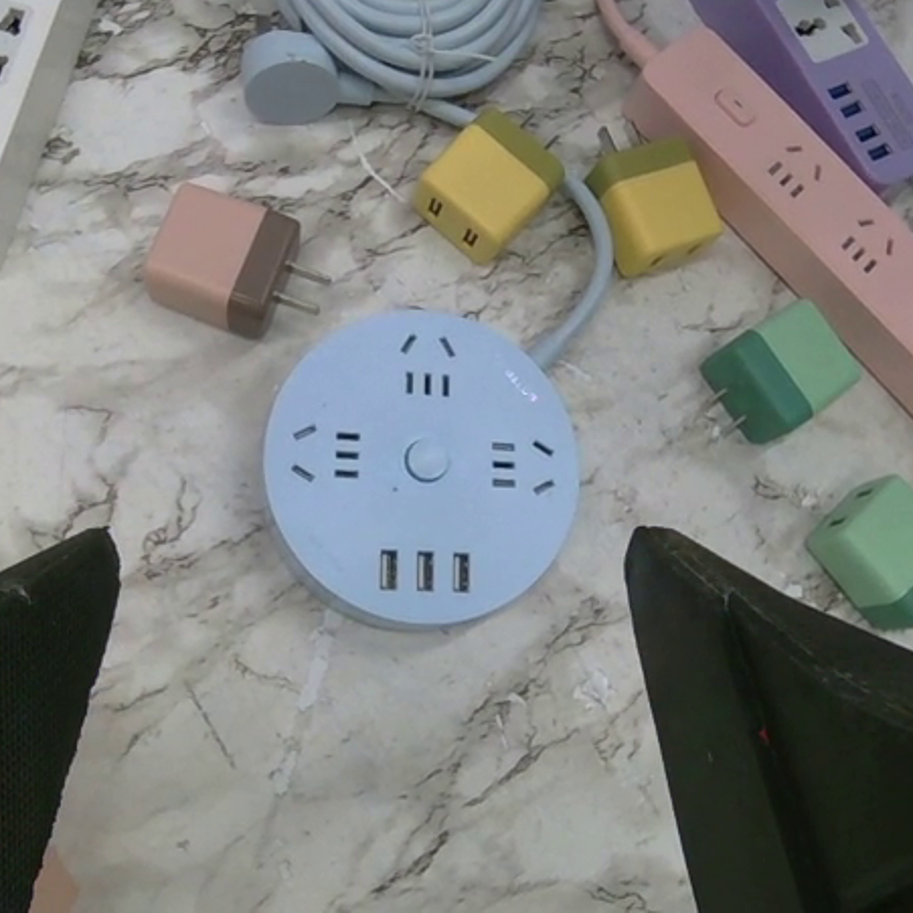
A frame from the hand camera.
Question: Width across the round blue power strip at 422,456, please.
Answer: The estimated width of the round blue power strip at 422,456 is 10.6cm.

